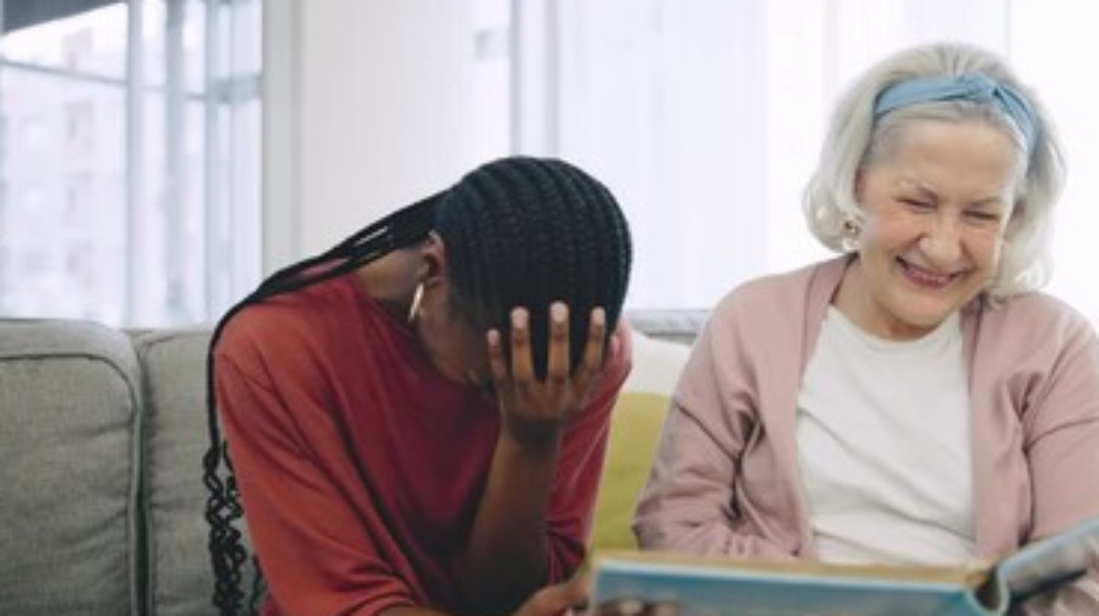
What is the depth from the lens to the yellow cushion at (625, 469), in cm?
168.3
